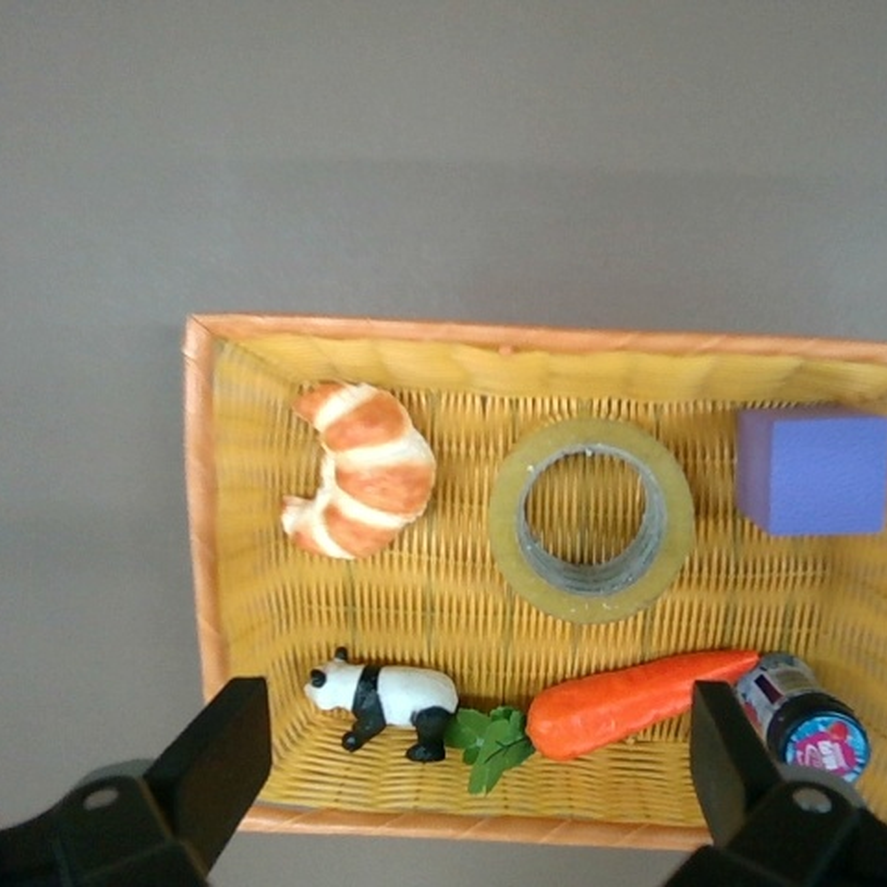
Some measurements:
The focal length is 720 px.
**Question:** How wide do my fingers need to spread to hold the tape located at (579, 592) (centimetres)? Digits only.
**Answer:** 10.9

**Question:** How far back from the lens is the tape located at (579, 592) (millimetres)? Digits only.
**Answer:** 390

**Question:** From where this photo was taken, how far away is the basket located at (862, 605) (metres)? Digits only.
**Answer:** 0.421

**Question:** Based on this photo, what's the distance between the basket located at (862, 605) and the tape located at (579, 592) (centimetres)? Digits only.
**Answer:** 17.3

